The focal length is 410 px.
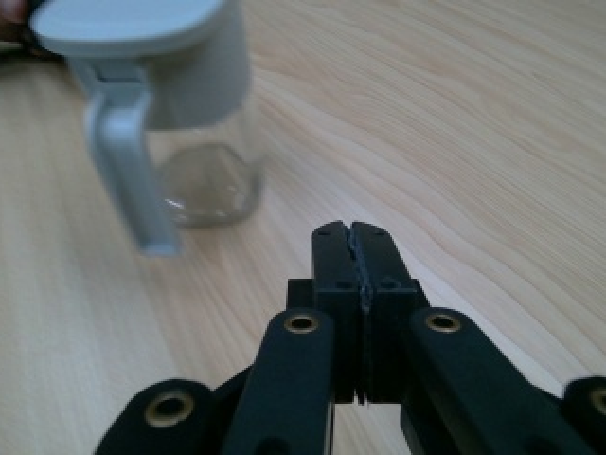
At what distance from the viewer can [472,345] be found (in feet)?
0.207

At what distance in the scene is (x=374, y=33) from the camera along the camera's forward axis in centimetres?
39.7

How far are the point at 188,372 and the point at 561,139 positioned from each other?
277 millimetres

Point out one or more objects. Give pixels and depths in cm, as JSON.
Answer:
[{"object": "jug", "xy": [169, 105], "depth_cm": 17.4}]

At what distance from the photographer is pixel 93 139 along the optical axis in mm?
163

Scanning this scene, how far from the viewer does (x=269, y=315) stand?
0.663 feet

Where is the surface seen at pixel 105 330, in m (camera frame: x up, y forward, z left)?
(-0.050, 0.202, 0.096)

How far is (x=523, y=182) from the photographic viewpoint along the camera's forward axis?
0.251m

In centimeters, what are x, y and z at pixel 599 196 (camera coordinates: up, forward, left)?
(1.9, 24.0, -17.8)

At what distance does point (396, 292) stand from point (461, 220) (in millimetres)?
174

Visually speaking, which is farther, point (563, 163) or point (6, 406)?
point (563, 163)

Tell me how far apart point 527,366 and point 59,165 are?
307mm

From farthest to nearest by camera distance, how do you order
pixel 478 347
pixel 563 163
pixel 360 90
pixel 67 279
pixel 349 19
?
pixel 349 19, pixel 360 90, pixel 563 163, pixel 67 279, pixel 478 347

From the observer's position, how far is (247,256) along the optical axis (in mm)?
227

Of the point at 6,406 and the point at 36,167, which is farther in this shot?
the point at 36,167

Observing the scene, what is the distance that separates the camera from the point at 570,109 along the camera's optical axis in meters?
0.299

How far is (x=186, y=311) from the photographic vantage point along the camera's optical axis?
0.678 ft

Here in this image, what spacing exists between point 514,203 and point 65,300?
255mm
